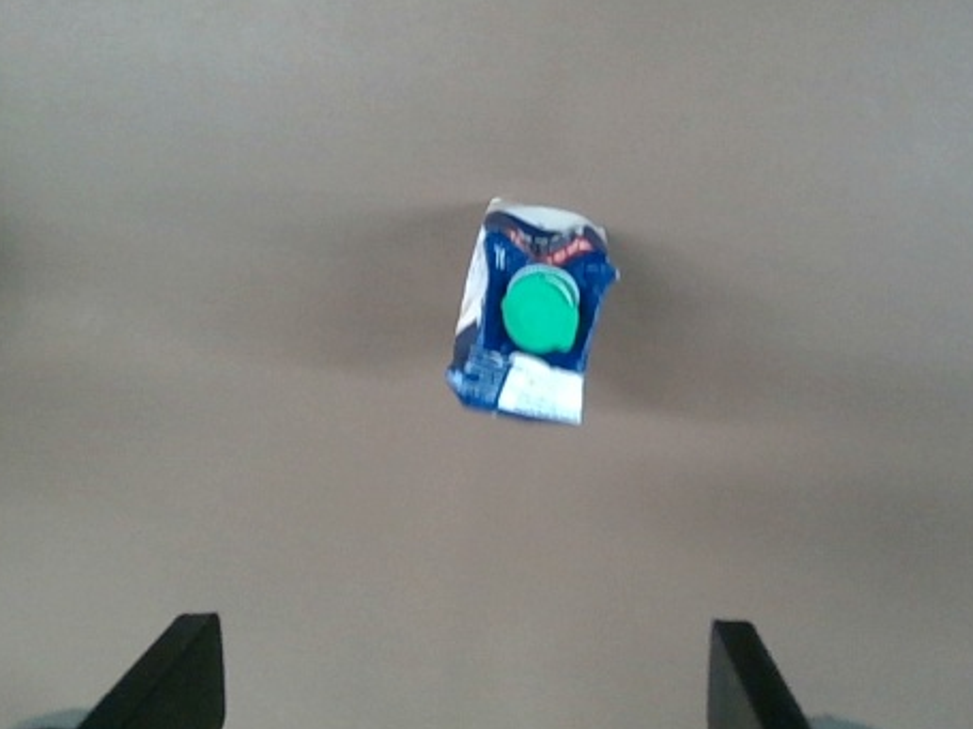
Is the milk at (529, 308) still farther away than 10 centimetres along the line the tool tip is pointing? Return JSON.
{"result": true}

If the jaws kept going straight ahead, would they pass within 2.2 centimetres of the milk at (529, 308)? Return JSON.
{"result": false}

